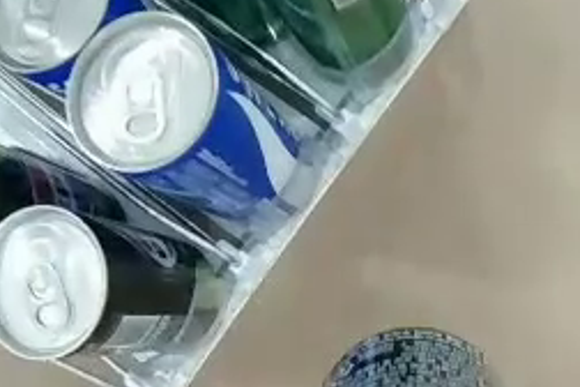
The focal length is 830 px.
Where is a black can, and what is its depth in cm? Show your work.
Pixel: (70, 282)
Edge pixels: (103, 219), (103, 351)
Size in pixels = 351 - 219 = 132 px
Real size ≈ 4.5 cm
Distance = focal length × real size / size in pixels = 830 × 4.5 / 132 = 28.3 cm
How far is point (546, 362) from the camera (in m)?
0.365
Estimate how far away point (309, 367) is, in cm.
37.5
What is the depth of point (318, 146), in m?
0.369
